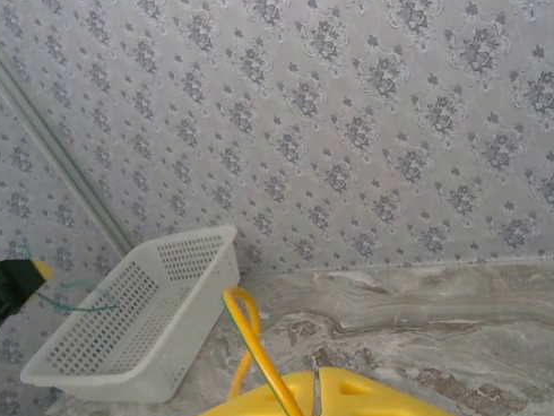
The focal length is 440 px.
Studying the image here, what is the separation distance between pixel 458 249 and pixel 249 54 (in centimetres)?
41.6

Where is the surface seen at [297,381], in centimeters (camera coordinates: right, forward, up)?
(0.4, 8.5, -3.4)

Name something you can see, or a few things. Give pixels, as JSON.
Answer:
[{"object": "yellow cable", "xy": [259, 349]}]

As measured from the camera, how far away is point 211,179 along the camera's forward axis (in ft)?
2.59

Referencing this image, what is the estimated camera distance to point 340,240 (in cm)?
74.0

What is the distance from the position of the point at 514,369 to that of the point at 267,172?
451 millimetres

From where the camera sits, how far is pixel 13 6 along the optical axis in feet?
2.49

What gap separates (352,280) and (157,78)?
446 mm

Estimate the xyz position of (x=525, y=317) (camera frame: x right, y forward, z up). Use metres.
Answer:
(0.302, 0.508, -0.133)

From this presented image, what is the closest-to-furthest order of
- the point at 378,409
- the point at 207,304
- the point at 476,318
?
1. the point at 378,409
2. the point at 476,318
3. the point at 207,304

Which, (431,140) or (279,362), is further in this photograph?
(279,362)

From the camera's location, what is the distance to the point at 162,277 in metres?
0.94

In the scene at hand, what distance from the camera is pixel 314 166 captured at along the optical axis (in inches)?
26.73

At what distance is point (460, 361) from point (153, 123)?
603 millimetres

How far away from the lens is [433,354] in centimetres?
52.3

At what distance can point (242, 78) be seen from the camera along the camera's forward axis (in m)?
0.65

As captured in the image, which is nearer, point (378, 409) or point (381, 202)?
point (378, 409)

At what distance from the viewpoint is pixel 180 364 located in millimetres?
663
